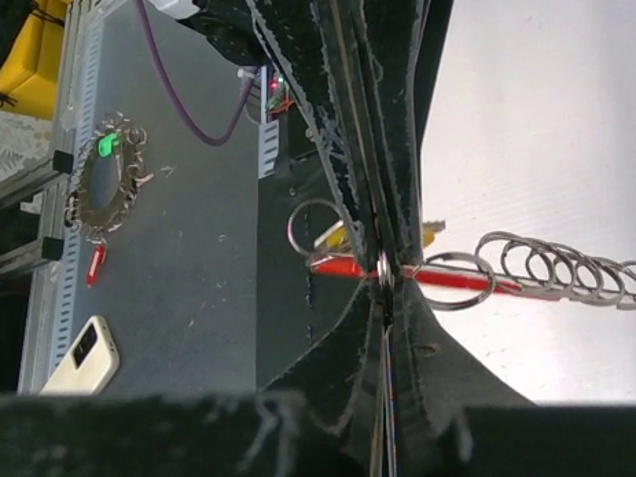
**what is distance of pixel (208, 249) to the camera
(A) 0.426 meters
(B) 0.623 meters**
(B)

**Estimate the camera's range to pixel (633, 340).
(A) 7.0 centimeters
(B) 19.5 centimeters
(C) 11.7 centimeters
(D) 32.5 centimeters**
(D)

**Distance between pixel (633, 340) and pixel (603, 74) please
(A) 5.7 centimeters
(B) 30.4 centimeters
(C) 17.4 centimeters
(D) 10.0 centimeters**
(C)

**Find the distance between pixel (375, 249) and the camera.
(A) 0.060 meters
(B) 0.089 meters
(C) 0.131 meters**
(C)

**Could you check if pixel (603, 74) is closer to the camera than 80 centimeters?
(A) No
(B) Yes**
(B)

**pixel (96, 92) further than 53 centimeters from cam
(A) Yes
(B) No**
(A)

